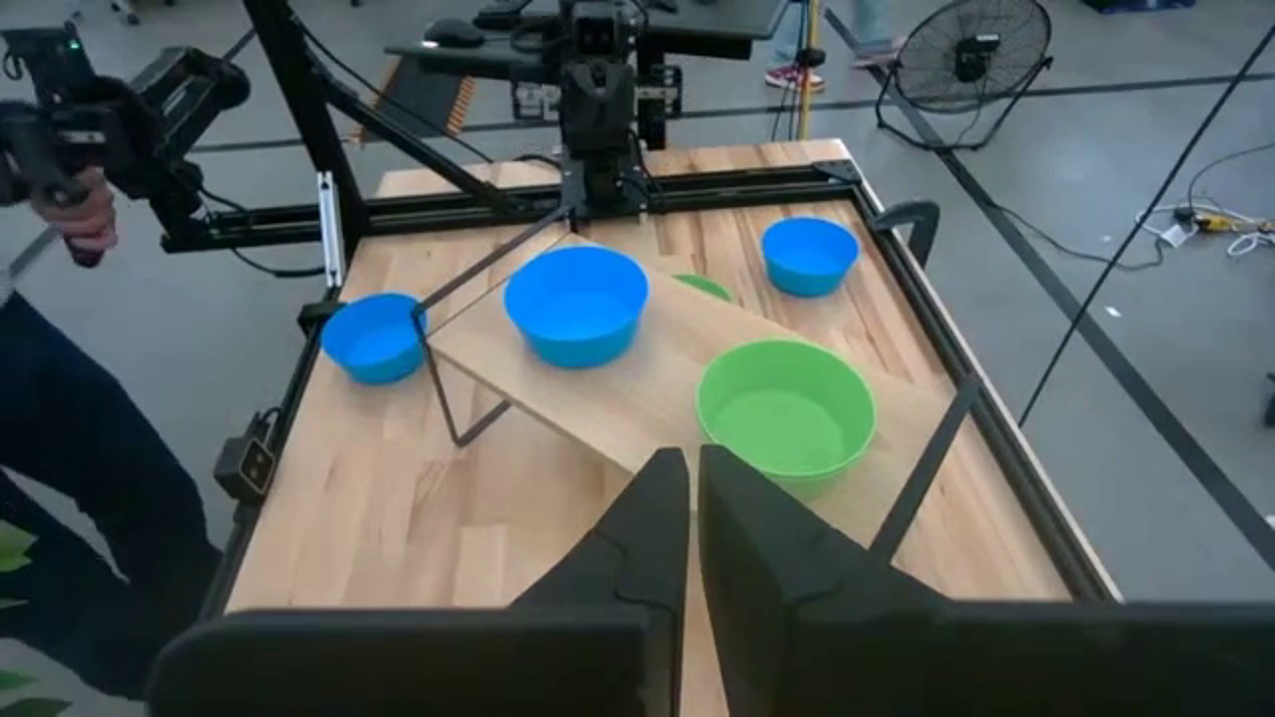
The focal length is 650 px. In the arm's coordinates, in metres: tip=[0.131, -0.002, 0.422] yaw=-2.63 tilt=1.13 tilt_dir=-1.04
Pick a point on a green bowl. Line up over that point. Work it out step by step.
Green bowl: pixel (785, 407)
Where the gripper would land: below the image
Offset right in the image ≈ 0.088 m
Offset up in the image ≈ 0.245 m
Image right, in the arm's axes = (cos(yaw), sin(yaw)) = (cos(-2.63), sin(-2.63)) = (-0.872, -0.490)
Image up, in the arm's axes = (-sin(yaw), cos(yaw)) = (0.490, -0.872)
Move = offset right × image right + offset up × image up = 0.088 × (-0.872, -0.490) + 0.245 × (0.490, -0.872) = (0.043, -0.257) m
New position = tip + move = (0.131, -0.002) + (0.043, -0.257) = (0.174, -0.259) m
Distance to move = √(0.043² + (-0.257)²) = 0.261 m
Lined up to begin with (within 0.02 m)? 0.261 ≥ 0.02, so no
